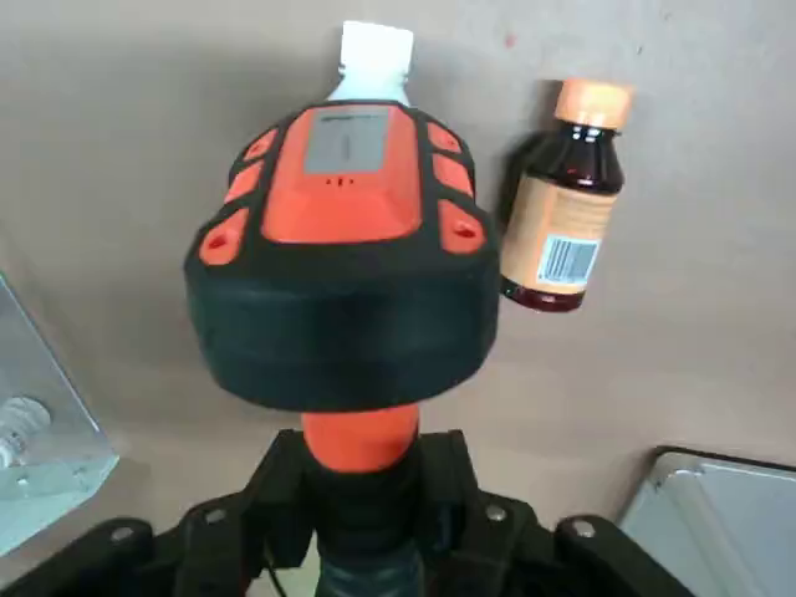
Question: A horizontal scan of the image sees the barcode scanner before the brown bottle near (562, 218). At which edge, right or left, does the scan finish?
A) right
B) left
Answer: A

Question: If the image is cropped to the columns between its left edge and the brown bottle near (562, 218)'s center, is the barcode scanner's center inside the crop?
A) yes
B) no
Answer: A

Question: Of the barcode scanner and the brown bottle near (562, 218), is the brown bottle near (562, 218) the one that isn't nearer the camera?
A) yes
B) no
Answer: A

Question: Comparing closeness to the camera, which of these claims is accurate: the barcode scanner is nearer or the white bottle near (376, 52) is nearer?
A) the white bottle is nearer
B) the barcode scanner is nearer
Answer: B

